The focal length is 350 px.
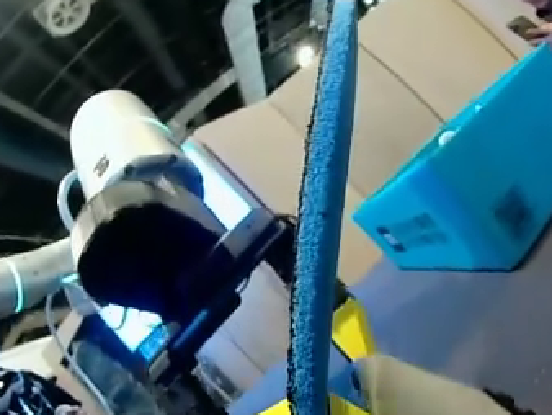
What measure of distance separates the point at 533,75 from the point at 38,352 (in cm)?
372.1

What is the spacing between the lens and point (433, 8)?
2107 millimetres

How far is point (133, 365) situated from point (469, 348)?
243.1 centimetres

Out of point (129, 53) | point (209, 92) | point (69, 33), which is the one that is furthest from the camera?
point (209, 92)

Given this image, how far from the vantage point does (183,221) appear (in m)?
0.18

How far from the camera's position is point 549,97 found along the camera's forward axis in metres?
0.30

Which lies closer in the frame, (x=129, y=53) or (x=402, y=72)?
(x=402, y=72)

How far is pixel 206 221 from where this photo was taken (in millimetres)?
207

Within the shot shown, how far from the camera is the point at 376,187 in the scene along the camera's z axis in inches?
88.54

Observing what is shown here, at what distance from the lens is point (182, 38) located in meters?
4.49

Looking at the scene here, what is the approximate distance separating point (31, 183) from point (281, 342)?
4.40 meters

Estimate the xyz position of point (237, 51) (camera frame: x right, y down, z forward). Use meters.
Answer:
(-0.687, -2.628, 5.336)

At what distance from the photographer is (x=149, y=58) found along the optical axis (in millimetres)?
4370

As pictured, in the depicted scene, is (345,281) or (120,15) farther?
(120,15)

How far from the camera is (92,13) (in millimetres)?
3229

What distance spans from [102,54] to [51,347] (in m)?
3.48

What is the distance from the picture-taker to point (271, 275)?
6.130 feet

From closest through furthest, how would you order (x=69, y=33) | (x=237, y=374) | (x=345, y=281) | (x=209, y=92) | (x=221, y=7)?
(x=345, y=281) < (x=237, y=374) < (x=69, y=33) < (x=221, y=7) < (x=209, y=92)

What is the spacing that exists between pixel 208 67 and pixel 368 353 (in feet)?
19.04

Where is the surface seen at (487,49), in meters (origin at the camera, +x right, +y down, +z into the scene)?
(1.491, -1.261, 2.022)

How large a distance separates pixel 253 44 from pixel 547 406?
6088mm

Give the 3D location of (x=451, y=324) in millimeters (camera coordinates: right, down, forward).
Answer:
(177, 114, 299)

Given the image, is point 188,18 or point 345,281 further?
point 188,18
